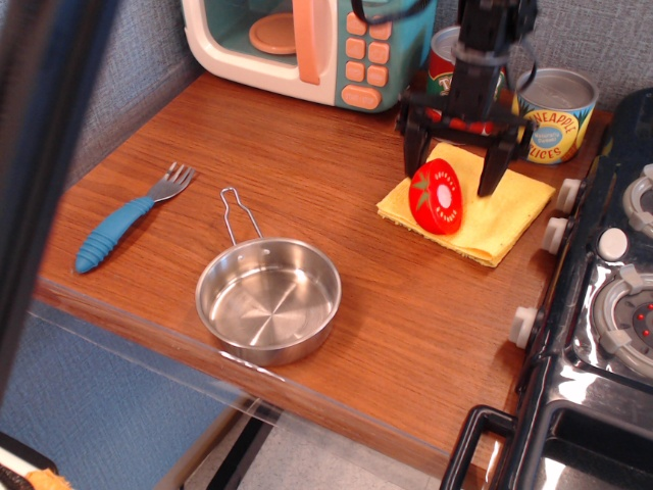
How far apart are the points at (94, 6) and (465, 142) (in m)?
0.350
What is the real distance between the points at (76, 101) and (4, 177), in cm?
2.7
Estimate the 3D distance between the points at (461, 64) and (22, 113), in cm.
33.4
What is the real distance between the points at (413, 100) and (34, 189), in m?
0.341
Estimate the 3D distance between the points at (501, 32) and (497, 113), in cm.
6.5
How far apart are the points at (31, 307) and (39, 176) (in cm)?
4.2
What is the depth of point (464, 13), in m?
0.413
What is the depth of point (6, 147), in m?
0.158
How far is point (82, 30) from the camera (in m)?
0.160
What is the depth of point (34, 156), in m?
0.164
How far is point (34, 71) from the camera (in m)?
0.154
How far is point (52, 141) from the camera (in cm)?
16.6
